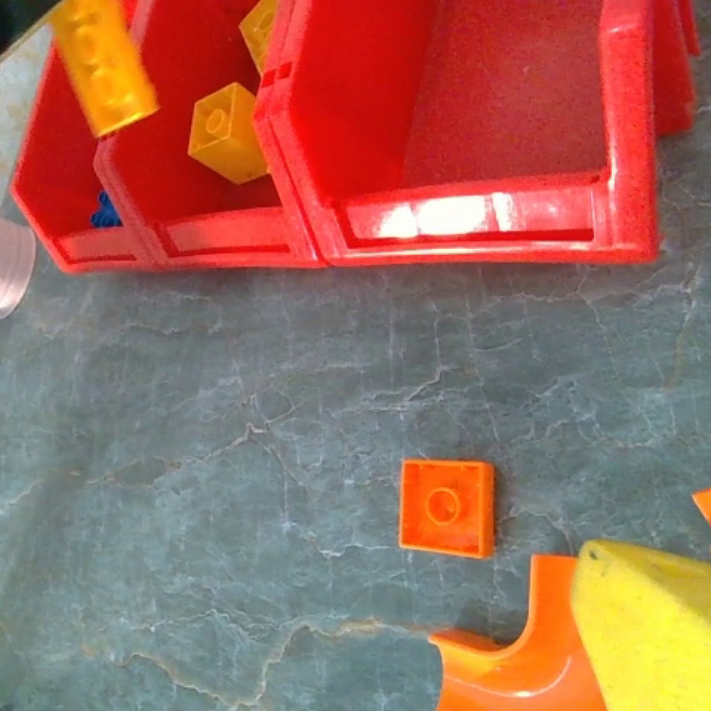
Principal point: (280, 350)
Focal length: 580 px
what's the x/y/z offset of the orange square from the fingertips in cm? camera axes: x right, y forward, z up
(5.9, 11.4, -2.4)

